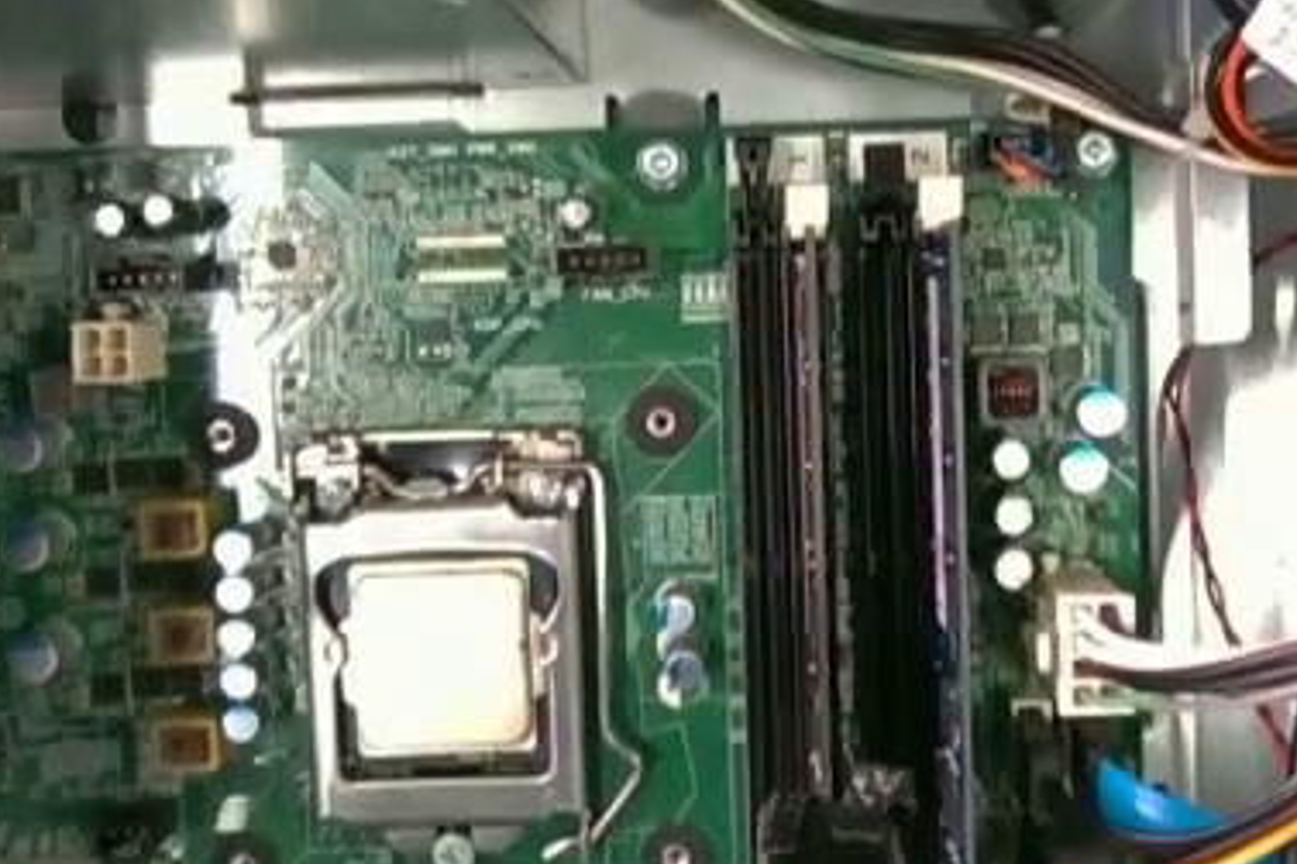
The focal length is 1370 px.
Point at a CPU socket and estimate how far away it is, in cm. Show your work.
Location: (442, 535)
Opposite edges: (448, 432), (448, 824)
Size in pixels = 824 - 432 = 392 px
Real size ≈ 6.6 cm
Depth = focal length * real size / size in pixels = 1370 * 6.6 / 392 = 23.1 cm
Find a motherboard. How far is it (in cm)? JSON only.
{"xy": [287, 580], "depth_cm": 23.3}
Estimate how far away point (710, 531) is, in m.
0.233
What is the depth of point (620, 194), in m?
0.232
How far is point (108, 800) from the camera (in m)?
0.236
